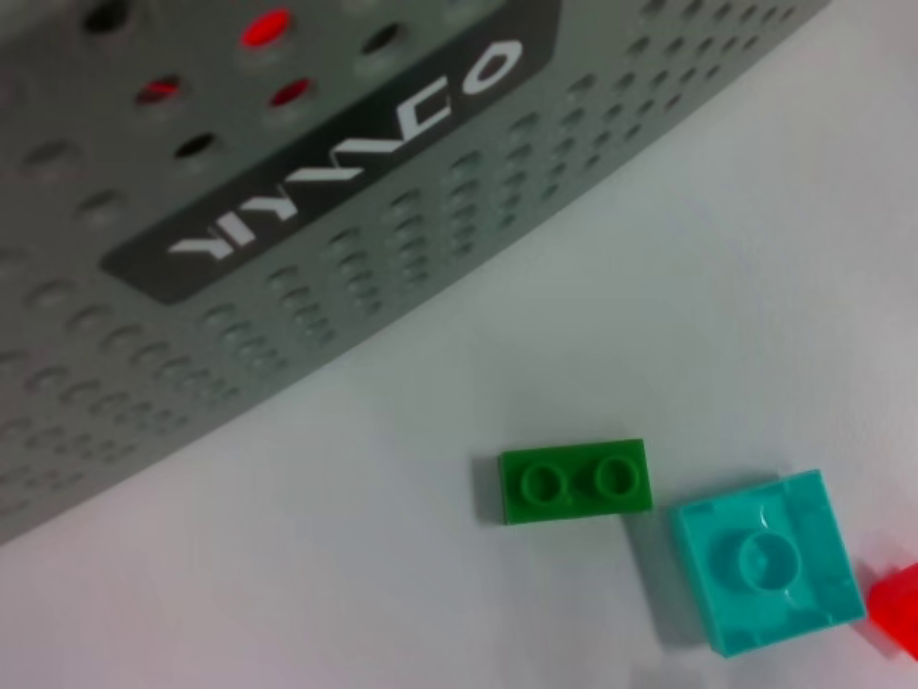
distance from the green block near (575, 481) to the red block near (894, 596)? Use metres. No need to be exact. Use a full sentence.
In the real scene, the green block near (575, 481) and the red block near (894, 596) are separated by 0.07 metres, point to point.
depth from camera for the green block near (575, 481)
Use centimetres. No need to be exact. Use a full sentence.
Measured from the camera, the green block near (575, 481) is 19 centimetres away.
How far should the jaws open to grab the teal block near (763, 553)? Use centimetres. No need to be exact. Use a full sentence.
The real width of the teal block near (763, 553) is roughly 3 centimetres.
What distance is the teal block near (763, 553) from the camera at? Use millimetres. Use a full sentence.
From the viewpoint of this photo, the teal block near (763, 553) is 186 millimetres away.
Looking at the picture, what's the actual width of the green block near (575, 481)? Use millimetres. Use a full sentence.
From the image, the width of the green block near (575, 481) is estimated at 15 millimetres.
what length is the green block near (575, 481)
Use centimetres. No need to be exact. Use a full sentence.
The longest measurement of the green block near (575, 481) is around 3 centimetres.
